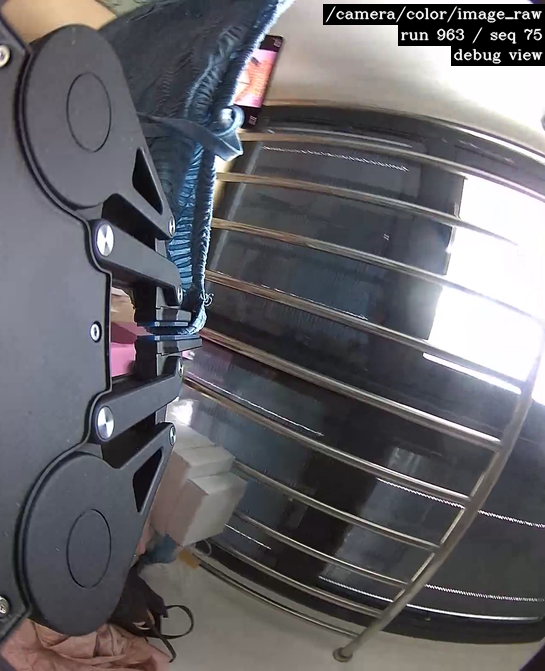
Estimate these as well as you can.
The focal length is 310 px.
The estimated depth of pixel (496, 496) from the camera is 20.0 inches.
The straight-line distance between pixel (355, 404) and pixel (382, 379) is 2.8 inches.
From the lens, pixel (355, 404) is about 23.5 inches away.
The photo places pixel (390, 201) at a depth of 22.2 inches.
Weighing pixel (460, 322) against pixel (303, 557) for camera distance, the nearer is pixel (460, 322).
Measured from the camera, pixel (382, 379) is 22.9 inches away.
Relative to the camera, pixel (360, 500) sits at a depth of 22.5 inches.
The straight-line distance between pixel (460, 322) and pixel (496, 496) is 16.9 inches.
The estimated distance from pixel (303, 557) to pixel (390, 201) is 32.9 inches.
